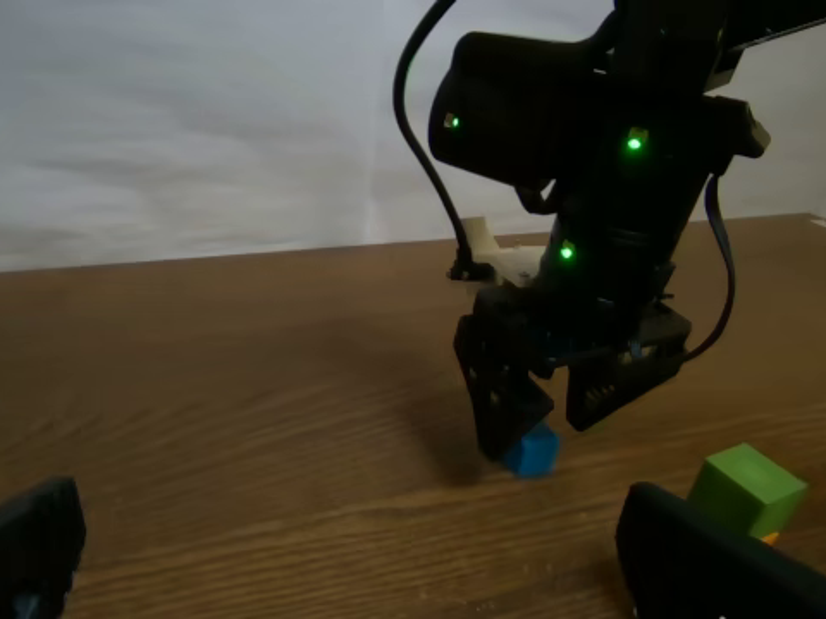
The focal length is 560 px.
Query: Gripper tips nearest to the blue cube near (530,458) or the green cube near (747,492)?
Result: The closer one is the green cube.
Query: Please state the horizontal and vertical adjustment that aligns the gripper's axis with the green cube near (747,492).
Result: You'd move 16.5 cm to the right and 10.0 cm down.
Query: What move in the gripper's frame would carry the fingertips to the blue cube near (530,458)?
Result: The TCP reaches the blue cube near (530,458) after a tool-frame translation of 10.6 cm to the right, 16.8 cm down and 21.1 cm forward.
